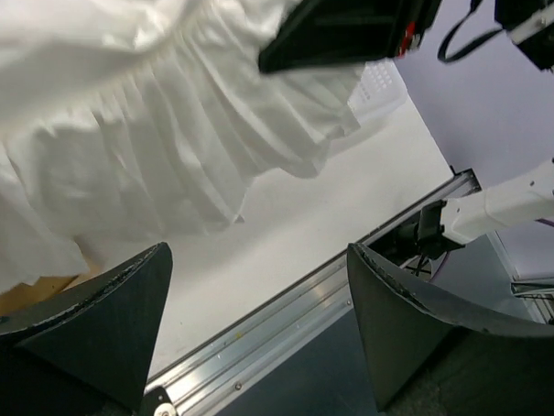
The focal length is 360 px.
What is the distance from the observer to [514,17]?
0.247 m

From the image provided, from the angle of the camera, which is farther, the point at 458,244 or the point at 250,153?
the point at 458,244

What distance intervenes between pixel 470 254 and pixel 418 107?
0.390m

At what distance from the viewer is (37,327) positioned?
6.8cm

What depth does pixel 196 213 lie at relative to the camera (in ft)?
0.894

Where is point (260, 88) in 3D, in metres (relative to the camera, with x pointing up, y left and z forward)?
(0.069, 0.010, 0.209)

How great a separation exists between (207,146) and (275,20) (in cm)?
7.9

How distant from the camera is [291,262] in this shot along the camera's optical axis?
24.61 inches

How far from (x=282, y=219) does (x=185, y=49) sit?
481 millimetres

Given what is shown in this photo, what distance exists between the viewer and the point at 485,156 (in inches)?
33.55

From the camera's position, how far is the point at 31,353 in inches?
2.48

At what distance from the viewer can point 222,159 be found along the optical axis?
0.791ft

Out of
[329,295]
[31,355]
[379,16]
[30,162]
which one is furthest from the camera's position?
[329,295]

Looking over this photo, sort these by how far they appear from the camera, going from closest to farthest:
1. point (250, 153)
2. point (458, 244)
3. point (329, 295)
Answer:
1. point (250, 153)
2. point (458, 244)
3. point (329, 295)

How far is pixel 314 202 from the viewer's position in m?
0.676

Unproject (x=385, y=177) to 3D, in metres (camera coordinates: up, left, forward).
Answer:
(0.066, -0.233, 0.775)

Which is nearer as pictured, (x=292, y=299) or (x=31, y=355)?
(x=31, y=355)

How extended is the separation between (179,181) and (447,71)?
81.9 cm

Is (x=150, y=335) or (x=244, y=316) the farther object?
(x=244, y=316)

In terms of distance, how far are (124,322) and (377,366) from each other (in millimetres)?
76

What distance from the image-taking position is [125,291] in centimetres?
10.3

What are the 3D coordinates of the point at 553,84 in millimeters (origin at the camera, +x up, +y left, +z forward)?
(237, -531, 693)

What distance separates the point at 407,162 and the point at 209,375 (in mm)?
603
